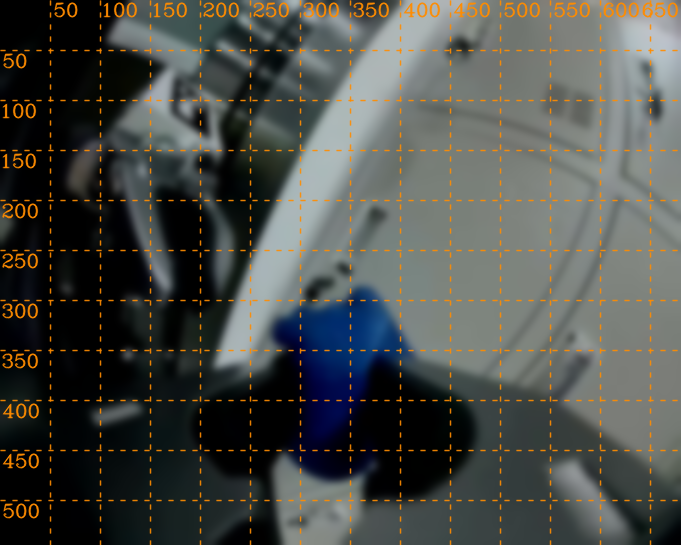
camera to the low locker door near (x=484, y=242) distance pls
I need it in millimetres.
182
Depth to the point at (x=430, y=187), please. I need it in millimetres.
221
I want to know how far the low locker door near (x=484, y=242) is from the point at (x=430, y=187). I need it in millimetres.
93
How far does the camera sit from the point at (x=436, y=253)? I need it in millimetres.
213
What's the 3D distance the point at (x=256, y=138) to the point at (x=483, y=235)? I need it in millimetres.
273
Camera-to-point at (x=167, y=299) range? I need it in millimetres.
77
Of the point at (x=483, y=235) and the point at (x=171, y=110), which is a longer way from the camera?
point at (x=483, y=235)
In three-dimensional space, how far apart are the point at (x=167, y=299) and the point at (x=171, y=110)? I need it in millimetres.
142
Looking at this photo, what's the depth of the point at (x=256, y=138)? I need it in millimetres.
183
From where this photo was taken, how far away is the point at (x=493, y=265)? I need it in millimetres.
175
